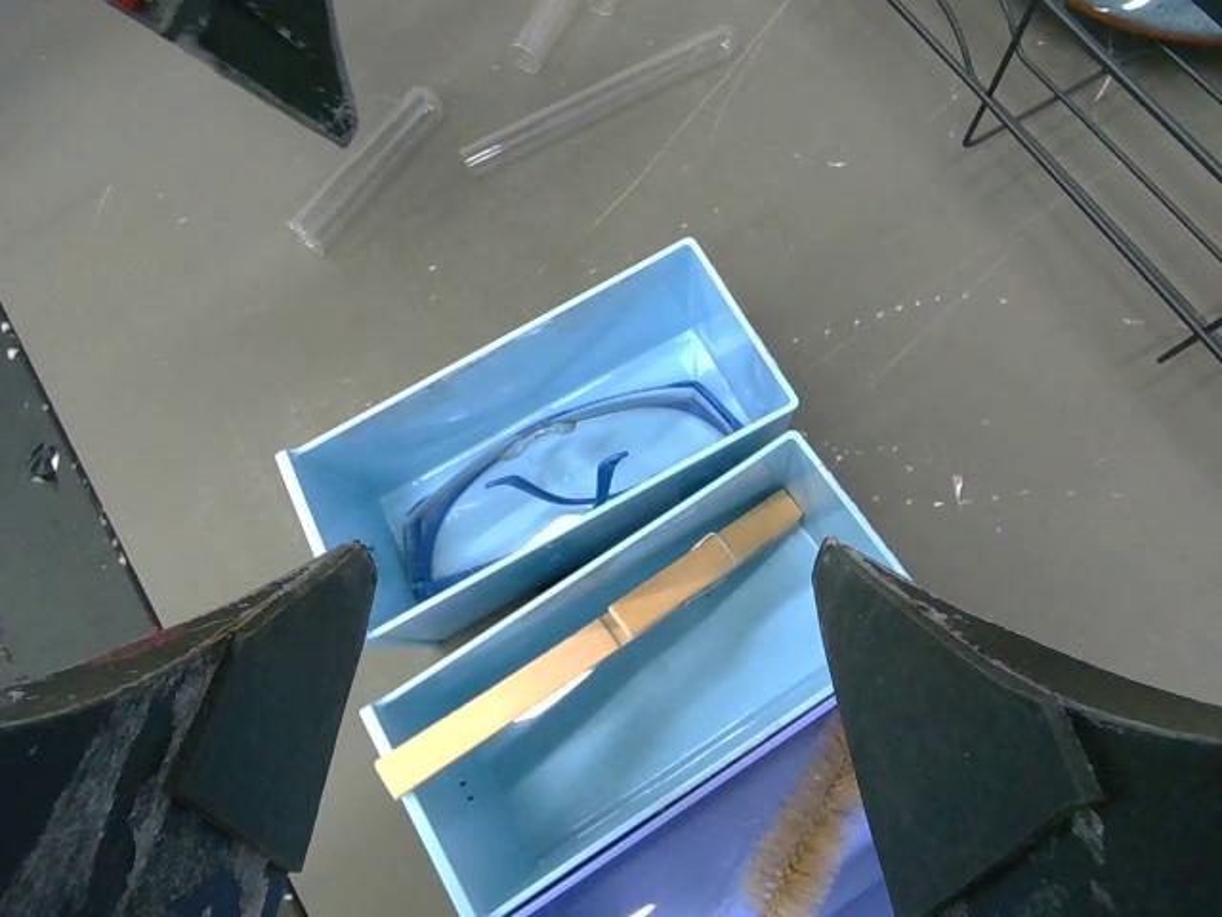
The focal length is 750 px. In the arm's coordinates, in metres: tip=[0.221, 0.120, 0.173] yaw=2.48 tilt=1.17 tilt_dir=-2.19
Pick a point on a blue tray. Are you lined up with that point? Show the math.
Blue tray: at (732, 667)
Spot straight below the gripper: (627, 618)
Offset right in the image ≈ 0.038 m
Offset up in the image ≈ -0.015 m
Image right, in the arm's axes = (cos(yaw), sin(yaw)) = (cos(2.48), sin(2.48)) = (-0.789, 0.614)
Image up, in the arm's axes = (-sin(yaw), cos(yaw)) = (-0.614, -0.789)
Move = offset right × image right + offset up × image up = 0.038 × (-0.789, 0.614) + (-0.015) × (-0.614, -0.789) = (-0.021, 0.035) m
Target = tip + move = (0.221, 0.120) + (-0.021, 0.035) = (0.200, 0.155) m
Distance to move = √((-0.021)² + 0.035²) = 0.041 m
Lined up (within 0.02 m)? 0.041 ≥ 0.02, so no
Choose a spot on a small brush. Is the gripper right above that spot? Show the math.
Small brush: at (795, 864)
Spot straight below the gripper: (627, 618)
Offset right in the image ≈ 0.052 m
Offset up in the image ≈ -0.076 m
Image right, in the arm's axes = (cos(yaw), sin(yaw)) = (cos(2.48), sin(2.48)) = (-0.789, 0.614)
Image up, in the arm's axes = (-sin(yaw), cos(yaw)) = (-0.614, -0.789)
Move = offset right × image right + offset up × image up = 0.052 × (-0.789, 0.614) + (-0.076) × (-0.614, -0.789) = (0.006, 0.092) m
Target = tip + move = (0.221, 0.120) + (0.006, 0.092) = (0.227, 0.212) m
Distance to move = √(0.006² + 0.092²) = 0.092 m
Lined up (within 0.02 m)? 0.092 ≥ 0.02, so no
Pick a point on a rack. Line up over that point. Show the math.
Rack: at (1165, 86)
Spot straight below the gripper: (627, 618)
Offset right in the image ≈ 0.242 m
Offset up in the image ≈ 0.236 m
Image right, in the arm's axes = (cos(yaw), sin(yaw)) = (cos(2.48), sin(2.48)) = (-0.789, 0.614)
Image up, in the arm's axes = (-sin(yaw), cos(yaw)) = (-0.614, -0.789)
Move = offset right × image right + offset up × image up = 0.242 × (-0.789, 0.614) + 0.236 × (-0.614, -0.789) = (-0.336, -0.038) m
Target = tip + move = (0.221, 0.120) + (-0.336, -0.038) = (-0.115, 0.082) m
Distance to move = √((-0.336)² + (-0.038)²) = 0.338 m
Lined up before the move (within 0.02 m)? 0.338 ≥ 0.02, so no
